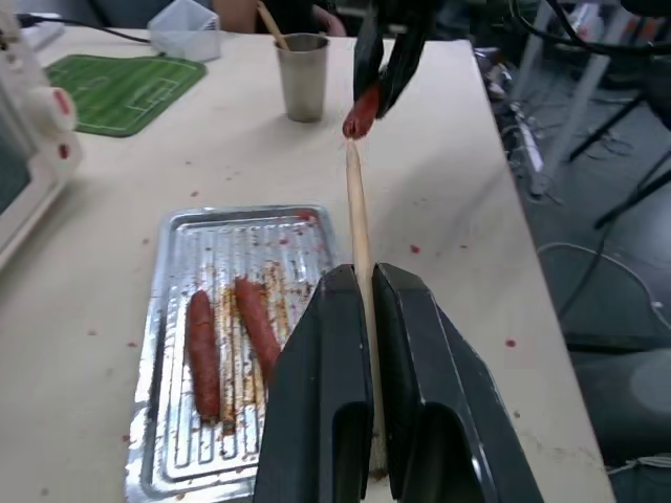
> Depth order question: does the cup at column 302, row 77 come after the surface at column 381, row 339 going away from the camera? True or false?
True.
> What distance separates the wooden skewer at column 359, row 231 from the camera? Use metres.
About 0.111m.
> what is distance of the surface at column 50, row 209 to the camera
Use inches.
About 15.1in.
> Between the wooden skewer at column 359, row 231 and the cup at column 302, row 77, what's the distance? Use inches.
About 16.2in.
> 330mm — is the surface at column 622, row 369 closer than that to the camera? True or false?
False.
